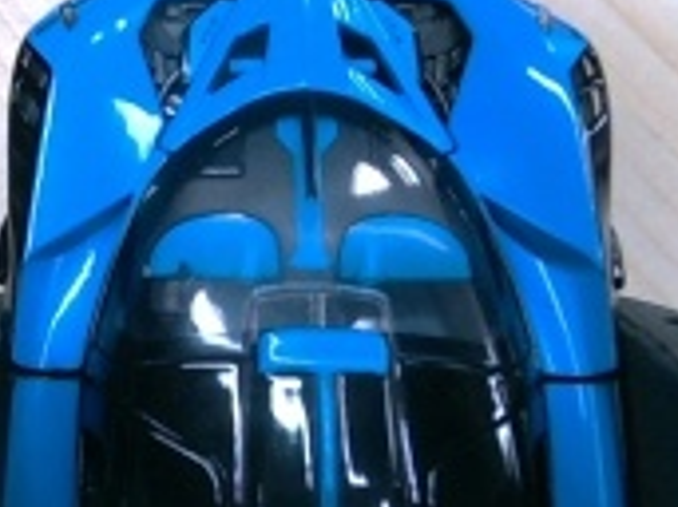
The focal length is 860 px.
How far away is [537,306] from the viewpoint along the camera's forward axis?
0.081 m

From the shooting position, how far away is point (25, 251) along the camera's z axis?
0.078 metres

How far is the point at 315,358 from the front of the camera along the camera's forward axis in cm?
7.5

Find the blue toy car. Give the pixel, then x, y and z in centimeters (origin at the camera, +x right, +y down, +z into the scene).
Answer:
[315,318], at (-0.2, 0.6, 7.6)

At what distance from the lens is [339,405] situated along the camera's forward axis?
73 mm

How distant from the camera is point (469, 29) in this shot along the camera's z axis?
3.62 inches

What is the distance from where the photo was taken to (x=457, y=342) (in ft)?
0.257

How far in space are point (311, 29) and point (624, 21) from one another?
2.97 inches

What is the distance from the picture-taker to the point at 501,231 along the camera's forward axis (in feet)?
0.273

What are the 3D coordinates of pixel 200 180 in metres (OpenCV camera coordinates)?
(-0.013, -0.007, 0.081)

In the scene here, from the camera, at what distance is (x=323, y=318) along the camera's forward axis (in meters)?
0.076

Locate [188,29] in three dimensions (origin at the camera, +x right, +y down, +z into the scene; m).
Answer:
(-0.016, -0.023, 0.089)

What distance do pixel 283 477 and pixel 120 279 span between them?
0.023m

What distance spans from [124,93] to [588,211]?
4.6 cm

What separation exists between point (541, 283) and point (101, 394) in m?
0.041
